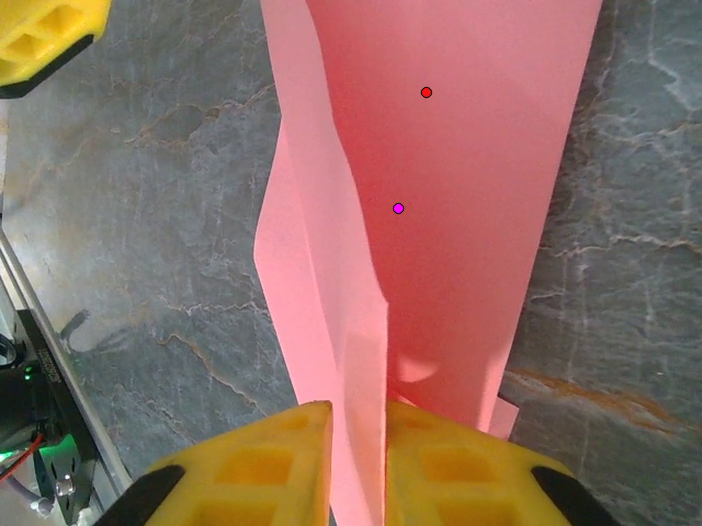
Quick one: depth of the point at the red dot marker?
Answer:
10.6 centimeters.
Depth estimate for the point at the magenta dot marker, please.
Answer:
11.3 centimeters.
